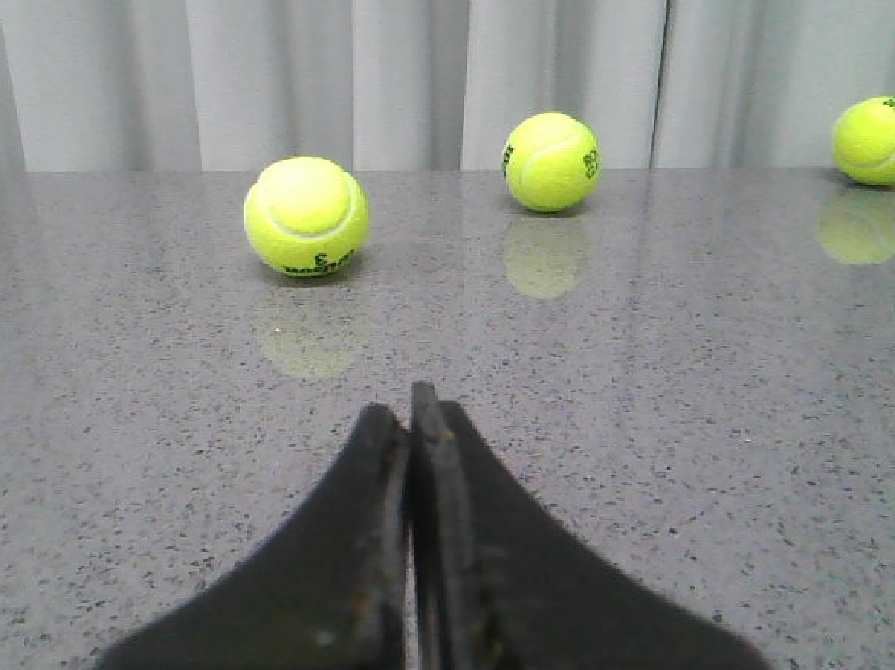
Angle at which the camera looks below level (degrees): 26
